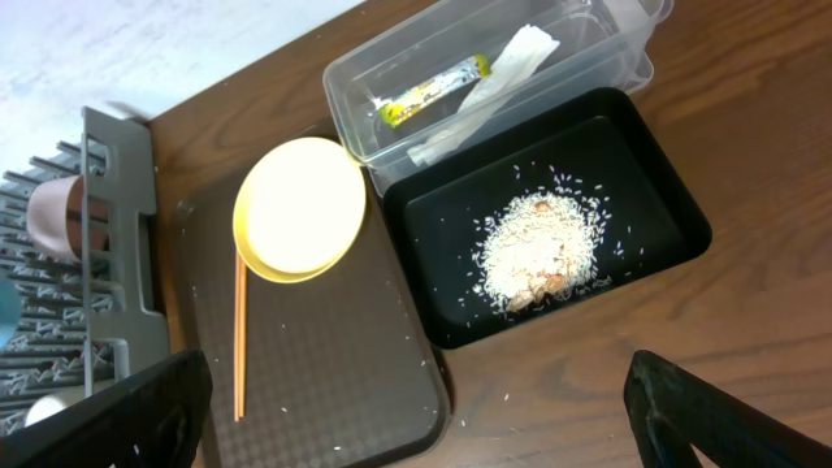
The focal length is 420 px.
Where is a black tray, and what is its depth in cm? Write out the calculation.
Position in the image: (588, 138)
Edge pixels: (403, 265), (670, 164)
Span in pixels = sqrt((670 - 403)^2 + (265 - 164)^2) = 285 px
Actual span ≈ 27.9 cm
Distance = focal length * actual span / span in pixels = 420 * 27.9 / 285 = 41.1 cm
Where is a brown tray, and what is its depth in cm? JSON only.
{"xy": [347, 407], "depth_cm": 45.4}
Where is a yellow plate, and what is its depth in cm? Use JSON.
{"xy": [302, 196], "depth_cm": 54.0}
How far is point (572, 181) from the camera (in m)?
0.439
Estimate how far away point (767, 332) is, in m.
0.357
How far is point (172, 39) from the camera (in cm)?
56.0
